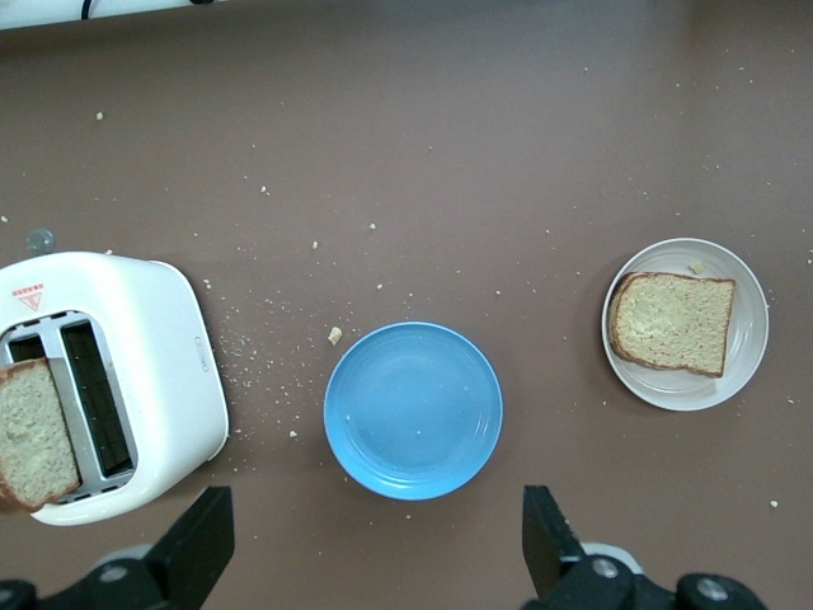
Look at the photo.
The end effector reaches the toaster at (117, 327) with its fingertips after moving 22.7 centimetres to the left, 2.8 centimetres up and 23.4 centimetres forward.
Measured at the fingertips, my distance to the blue plate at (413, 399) is 39.9 centimetres.
